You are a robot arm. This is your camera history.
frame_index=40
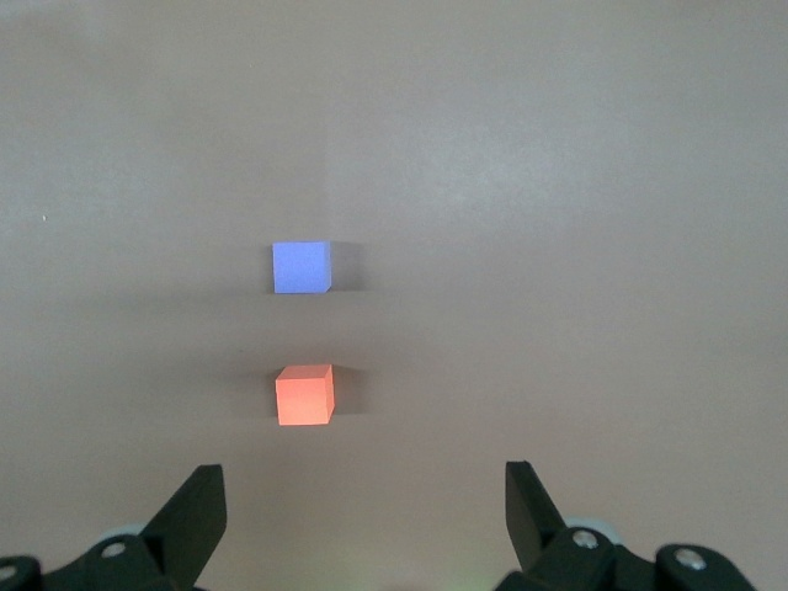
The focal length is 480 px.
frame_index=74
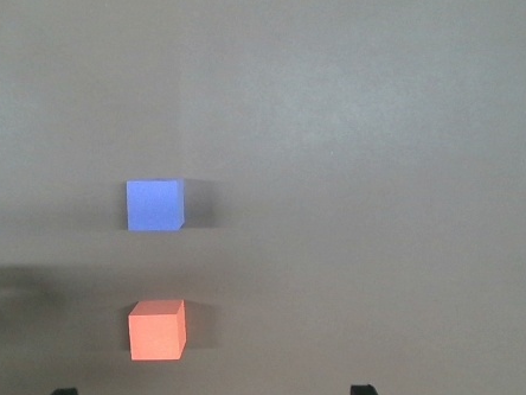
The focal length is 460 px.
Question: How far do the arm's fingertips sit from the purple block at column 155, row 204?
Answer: About 405 millimeters from the purple block at column 155, row 204.

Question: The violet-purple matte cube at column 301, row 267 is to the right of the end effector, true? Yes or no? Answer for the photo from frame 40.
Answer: No.

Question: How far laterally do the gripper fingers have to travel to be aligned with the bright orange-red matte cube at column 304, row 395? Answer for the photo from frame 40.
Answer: Roughly 100 millimeters left for the bright orange-red matte cube at column 304, row 395.

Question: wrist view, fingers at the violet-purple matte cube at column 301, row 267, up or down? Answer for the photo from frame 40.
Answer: Needs to go up.

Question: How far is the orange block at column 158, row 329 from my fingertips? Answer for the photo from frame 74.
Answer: Approximately 431 millimeters.

